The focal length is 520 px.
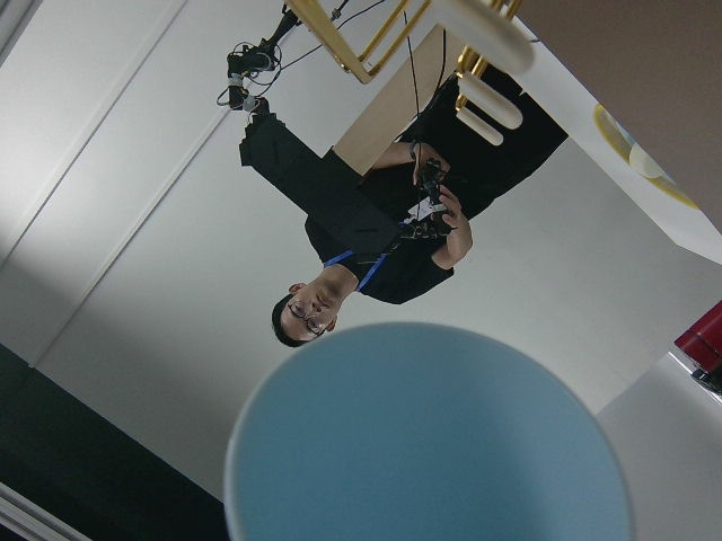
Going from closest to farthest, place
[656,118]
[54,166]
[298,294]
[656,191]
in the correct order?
[656,118]
[656,191]
[298,294]
[54,166]

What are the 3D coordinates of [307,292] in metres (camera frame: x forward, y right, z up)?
(1.796, -0.185, -0.064)

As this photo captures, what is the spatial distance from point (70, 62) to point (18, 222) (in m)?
0.79

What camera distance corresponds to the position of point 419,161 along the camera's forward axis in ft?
5.47

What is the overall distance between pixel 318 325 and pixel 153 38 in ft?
4.83

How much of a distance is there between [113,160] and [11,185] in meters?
0.49

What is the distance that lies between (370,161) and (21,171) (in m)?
1.99

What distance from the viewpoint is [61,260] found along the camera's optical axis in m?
2.52

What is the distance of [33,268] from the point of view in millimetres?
2530

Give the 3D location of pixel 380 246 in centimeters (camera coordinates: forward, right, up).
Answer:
(124.4, 4.6, 6.5)

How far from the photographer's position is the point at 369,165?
3.902 ft

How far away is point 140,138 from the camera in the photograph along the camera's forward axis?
2360 millimetres

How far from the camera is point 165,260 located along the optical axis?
2532 millimetres

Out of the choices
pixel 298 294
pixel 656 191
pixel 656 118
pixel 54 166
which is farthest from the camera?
pixel 54 166

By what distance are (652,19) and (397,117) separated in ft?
2.69

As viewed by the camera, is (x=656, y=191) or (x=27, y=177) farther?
(x=27, y=177)

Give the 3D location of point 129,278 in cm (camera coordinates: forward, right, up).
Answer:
(255.7, -113.2, -2.6)

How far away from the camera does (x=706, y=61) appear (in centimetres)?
35.5

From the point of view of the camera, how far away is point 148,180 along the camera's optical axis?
241.4cm

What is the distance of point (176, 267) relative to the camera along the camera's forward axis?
2542mm

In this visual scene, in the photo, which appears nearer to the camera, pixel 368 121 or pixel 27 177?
pixel 368 121

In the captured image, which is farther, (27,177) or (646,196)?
(27,177)

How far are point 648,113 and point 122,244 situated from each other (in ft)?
8.03
